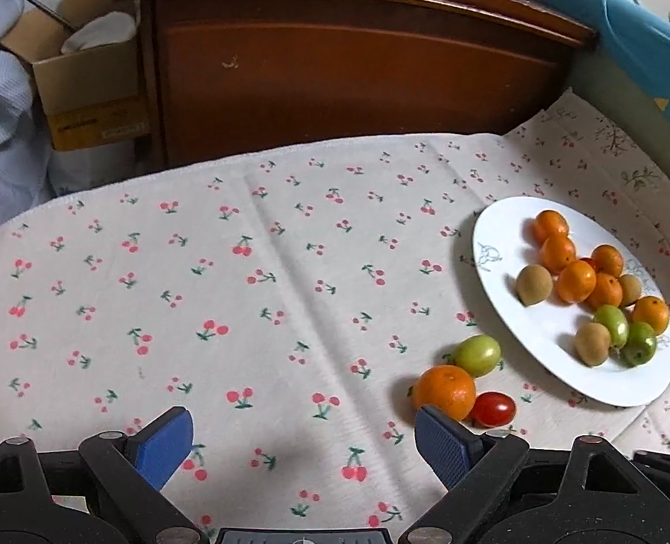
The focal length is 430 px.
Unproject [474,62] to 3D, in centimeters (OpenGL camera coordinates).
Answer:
(14.6, 21.9, -39.4)

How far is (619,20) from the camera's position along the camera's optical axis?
34.1 centimetres

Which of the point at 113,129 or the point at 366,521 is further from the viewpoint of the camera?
the point at 113,129

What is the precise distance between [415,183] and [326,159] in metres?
0.079

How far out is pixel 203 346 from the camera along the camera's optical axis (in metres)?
0.227

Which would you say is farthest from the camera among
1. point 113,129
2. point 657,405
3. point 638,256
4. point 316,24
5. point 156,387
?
point 113,129

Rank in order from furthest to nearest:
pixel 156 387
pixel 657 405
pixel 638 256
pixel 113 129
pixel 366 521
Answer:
pixel 113 129 > pixel 638 256 > pixel 657 405 > pixel 156 387 > pixel 366 521

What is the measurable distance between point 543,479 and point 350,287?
20.0cm

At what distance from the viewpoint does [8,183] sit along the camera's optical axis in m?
0.401

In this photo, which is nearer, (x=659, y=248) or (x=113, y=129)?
(x=659, y=248)

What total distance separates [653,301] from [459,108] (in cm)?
28.2

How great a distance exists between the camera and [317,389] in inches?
8.71

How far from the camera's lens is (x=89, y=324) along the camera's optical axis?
0.725 ft

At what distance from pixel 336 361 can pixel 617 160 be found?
0.374m

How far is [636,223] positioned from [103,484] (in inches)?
18.73

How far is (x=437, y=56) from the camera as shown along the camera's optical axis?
1.247 feet

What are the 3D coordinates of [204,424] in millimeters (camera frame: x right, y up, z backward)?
(-65, -76, -198)

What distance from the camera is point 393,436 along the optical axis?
0.210 metres

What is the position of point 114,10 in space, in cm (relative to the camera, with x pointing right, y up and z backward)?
(-35.3, 44.7, -54.9)

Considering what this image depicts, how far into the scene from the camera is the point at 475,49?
38.3cm

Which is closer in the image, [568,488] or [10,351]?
[568,488]

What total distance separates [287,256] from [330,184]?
0.086 metres

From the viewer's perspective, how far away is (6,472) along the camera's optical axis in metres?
0.066
